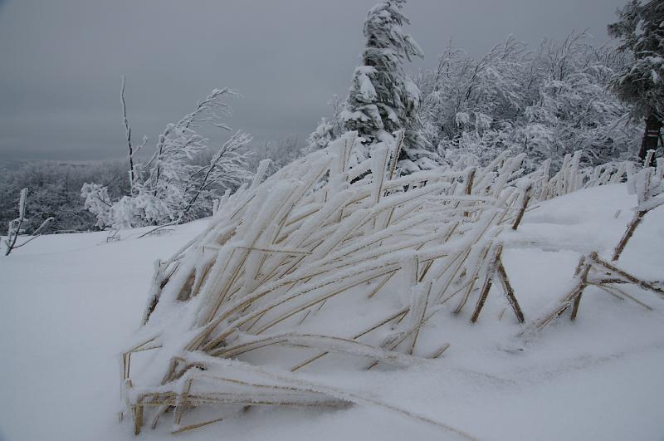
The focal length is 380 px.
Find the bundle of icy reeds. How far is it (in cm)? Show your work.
Location: (319, 282)
Edge pixels: (126, 375), (568, 176)
Size in the image = √((568 − 126)² + (375 − 176)²) = 485 px
True size ≈ 160.0 cm
Distance from the camera = focal length × true size / size in the image = 380 × 160.0 / 485 = 125.4 cm
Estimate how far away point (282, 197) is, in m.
1.234
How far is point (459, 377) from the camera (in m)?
1.208
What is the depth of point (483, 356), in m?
1.235
